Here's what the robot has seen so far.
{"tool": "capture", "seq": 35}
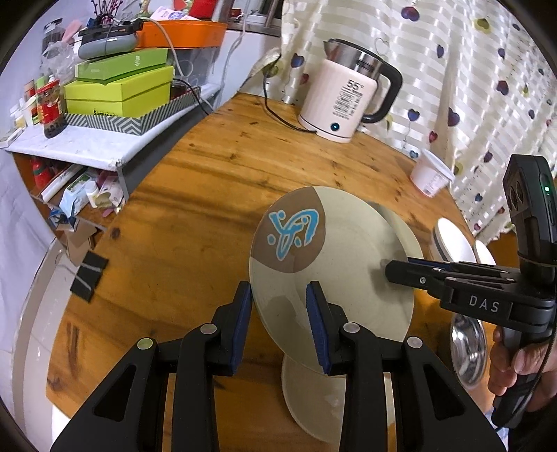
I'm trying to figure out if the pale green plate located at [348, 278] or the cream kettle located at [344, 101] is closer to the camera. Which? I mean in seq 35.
The pale green plate is nearer.
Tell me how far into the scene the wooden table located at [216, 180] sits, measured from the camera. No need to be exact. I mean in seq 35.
Somewhere near 271 mm.
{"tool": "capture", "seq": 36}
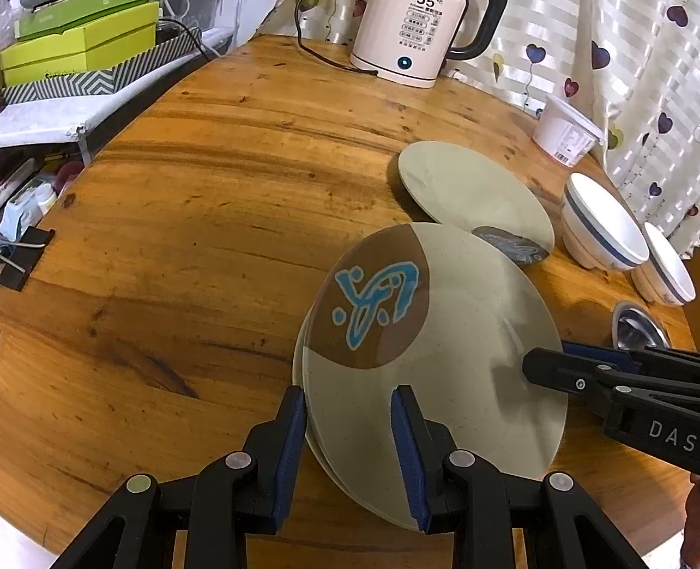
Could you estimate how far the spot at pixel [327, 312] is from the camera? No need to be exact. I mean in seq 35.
The spot at pixel [327, 312] sits about 90 mm away.
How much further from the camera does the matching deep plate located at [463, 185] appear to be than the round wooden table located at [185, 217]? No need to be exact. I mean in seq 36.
Roughly 81 mm.
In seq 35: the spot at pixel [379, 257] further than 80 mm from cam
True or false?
true
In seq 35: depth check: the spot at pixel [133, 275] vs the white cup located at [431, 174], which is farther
Farther: the white cup located at [431, 174]
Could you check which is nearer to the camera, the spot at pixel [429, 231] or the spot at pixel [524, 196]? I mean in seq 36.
Pretty sure it's the spot at pixel [429, 231].
